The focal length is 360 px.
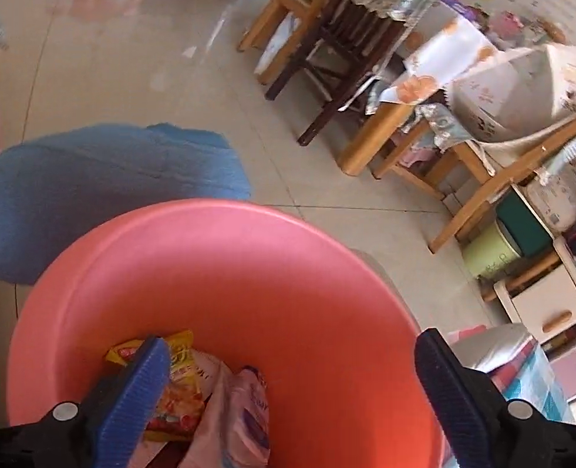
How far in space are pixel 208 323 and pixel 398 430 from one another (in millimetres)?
166

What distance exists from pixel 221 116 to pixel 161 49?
525 millimetres

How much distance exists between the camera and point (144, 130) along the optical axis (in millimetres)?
255

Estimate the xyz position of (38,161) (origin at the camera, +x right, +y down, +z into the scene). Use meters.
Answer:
(-0.167, -0.049, 0.196)

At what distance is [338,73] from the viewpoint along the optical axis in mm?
1312

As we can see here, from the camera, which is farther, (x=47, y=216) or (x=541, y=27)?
(x=541, y=27)

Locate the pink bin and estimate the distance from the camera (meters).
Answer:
(239, 386), 0.272 meters

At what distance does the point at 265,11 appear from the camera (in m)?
1.671

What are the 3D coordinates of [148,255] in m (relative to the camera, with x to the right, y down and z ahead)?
(-0.078, 0.012, 0.191)

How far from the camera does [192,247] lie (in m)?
0.212

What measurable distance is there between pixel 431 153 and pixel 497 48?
2.836ft

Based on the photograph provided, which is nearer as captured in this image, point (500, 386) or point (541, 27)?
point (500, 386)

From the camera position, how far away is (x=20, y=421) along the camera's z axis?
0.081 metres

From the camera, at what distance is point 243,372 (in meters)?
0.297

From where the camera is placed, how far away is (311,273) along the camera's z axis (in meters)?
0.242

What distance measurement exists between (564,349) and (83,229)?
162.7cm

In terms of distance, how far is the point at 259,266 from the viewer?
240 millimetres

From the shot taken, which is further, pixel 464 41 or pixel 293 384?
pixel 464 41
